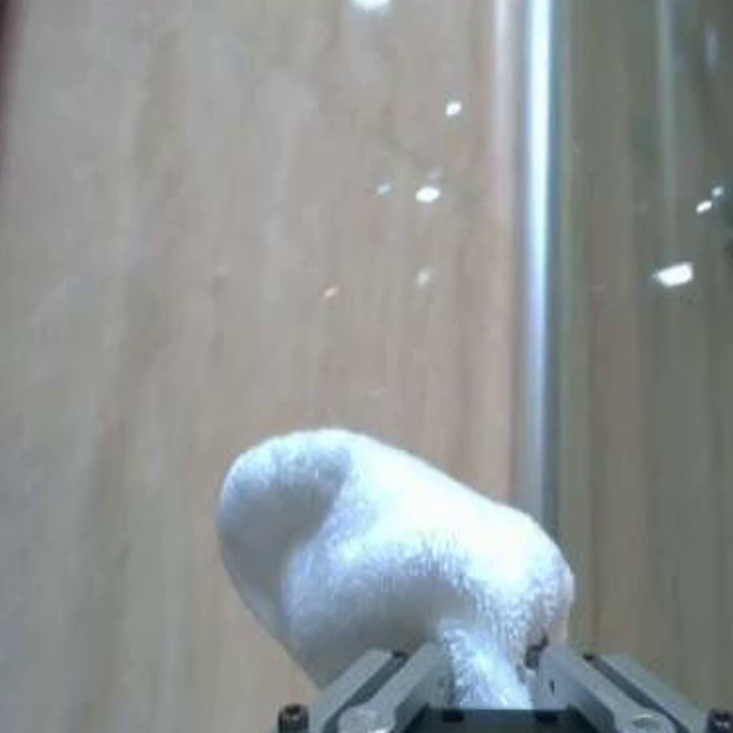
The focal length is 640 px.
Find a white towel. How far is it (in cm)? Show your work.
Pixel: (354, 547)
Edges: (223, 495), (525, 652)
Span in the image = sqrt((525 - 223)^2 + (652 - 495)^2) = 340 px
Real span: about 11.0 cm
Depth = focal length * real span / span in the image = 640 * 11.0 / 340 = 20.7 cm
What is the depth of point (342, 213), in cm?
56.0
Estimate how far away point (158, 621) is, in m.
0.414
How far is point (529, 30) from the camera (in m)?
0.794
